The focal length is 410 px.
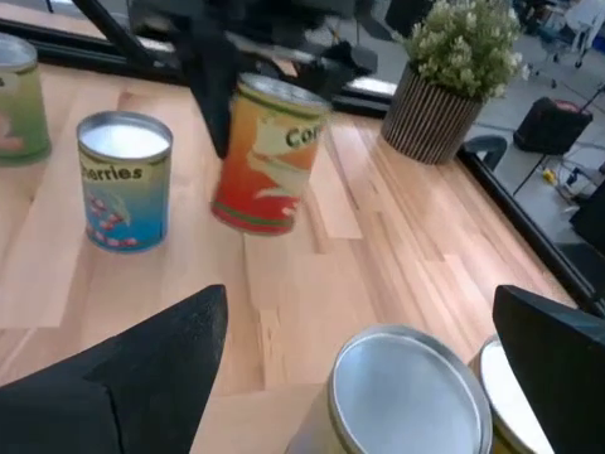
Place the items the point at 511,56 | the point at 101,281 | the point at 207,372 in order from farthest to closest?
the point at 511,56 > the point at 101,281 > the point at 207,372

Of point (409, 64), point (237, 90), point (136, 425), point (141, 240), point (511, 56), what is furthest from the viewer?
point (409, 64)

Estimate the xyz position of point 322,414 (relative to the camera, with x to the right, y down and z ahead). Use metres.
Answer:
(0.008, 0.077, 0.167)

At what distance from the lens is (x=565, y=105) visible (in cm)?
297.4

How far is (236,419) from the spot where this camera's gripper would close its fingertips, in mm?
164

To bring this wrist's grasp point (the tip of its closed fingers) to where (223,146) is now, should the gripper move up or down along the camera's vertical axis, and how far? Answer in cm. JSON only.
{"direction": "up", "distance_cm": 7.5}

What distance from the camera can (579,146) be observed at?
3.174 meters

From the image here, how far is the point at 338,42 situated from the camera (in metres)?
0.327

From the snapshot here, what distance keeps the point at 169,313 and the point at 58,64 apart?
608mm

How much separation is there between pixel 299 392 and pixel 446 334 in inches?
7.36

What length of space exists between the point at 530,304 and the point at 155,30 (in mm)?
273

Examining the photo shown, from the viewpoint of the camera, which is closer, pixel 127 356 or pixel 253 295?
pixel 127 356

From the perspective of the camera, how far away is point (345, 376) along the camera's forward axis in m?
0.162

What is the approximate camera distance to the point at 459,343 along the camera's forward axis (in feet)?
1.234

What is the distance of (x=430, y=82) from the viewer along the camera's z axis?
56.0 cm

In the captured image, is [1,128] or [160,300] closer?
[160,300]

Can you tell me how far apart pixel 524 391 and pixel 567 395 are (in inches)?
0.59

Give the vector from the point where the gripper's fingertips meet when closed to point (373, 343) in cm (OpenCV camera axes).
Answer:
(1.4, 3.2, 6.9)

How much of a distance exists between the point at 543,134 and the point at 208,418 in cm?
349.6

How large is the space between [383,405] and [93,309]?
0.242 m

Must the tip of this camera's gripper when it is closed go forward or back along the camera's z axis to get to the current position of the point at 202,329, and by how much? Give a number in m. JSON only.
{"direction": "back", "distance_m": 0.019}

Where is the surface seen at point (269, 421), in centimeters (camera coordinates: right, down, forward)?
(-1.9, 11.3, 23.7)

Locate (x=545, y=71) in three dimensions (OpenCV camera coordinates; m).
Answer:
(2.626, -1.686, 4.243)

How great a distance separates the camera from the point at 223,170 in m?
0.295

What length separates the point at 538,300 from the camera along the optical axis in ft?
0.295

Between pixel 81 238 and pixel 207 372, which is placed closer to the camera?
pixel 207 372

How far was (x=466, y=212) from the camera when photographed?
1.821ft
